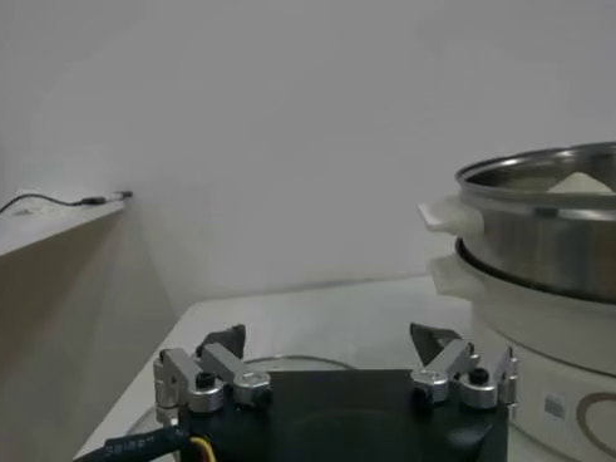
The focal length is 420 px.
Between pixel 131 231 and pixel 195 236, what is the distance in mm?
121

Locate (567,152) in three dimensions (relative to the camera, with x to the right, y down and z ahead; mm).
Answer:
(299, -90, 479)

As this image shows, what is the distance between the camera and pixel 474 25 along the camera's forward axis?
652mm

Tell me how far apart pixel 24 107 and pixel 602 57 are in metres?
0.967

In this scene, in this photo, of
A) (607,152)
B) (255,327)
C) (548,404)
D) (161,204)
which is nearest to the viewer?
(548,404)

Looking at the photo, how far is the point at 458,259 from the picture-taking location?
1.282 feet

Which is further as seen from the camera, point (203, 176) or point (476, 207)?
point (203, 176)

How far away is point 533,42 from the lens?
2.146 ft

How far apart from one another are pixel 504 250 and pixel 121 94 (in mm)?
658

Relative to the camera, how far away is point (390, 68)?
67.4 centimetres

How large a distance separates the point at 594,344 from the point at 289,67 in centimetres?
57.5

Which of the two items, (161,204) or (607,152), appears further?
(161,204)

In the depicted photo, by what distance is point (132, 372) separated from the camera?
0.837 meters

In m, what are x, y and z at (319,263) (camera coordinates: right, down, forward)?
(0.020, 0.059, 0.763)

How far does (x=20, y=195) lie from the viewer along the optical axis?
0.718 m

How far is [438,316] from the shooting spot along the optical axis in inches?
23.38

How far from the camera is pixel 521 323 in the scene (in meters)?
0.324

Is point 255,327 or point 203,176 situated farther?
point 203,176

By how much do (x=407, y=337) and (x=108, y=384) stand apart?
0.648 metres

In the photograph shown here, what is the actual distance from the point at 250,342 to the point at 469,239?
13.96 inches

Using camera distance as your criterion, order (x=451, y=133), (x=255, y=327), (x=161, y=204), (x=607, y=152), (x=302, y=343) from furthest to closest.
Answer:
(x=161, y=204) > (x=451, y=133) > (x=255, y=327) > (x=302, y=343) > (x=607, y=152)

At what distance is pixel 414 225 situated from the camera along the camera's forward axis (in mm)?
737

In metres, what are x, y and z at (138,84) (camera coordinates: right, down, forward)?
(-0.288, -0.248, 0.701)
